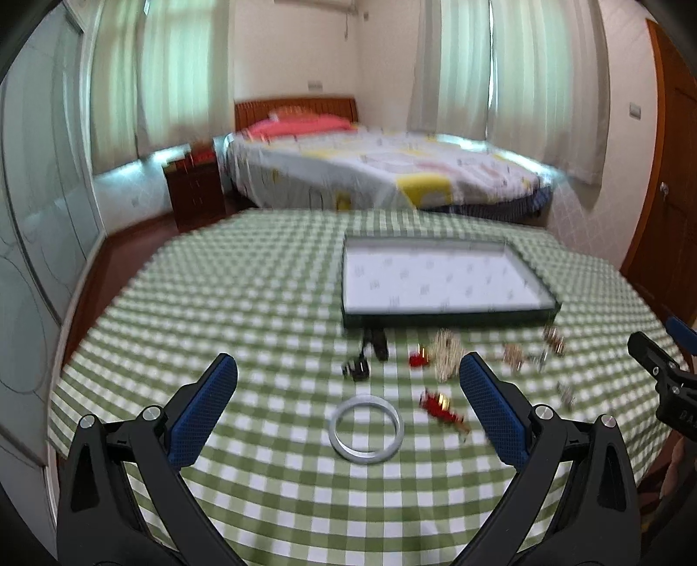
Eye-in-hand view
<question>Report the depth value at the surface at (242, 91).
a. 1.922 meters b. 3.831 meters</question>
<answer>a.</answer>
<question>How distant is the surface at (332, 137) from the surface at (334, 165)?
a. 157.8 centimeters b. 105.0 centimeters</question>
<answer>b.</answer>
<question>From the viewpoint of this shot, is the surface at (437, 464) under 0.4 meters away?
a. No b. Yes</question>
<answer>b.</answer>
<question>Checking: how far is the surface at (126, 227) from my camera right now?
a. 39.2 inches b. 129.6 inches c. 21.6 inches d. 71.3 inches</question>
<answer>d.</answer>
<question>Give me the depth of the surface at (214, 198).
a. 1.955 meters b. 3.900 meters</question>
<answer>a.</answer>
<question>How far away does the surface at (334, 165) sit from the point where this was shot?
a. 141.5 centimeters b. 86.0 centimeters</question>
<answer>b.</answer>
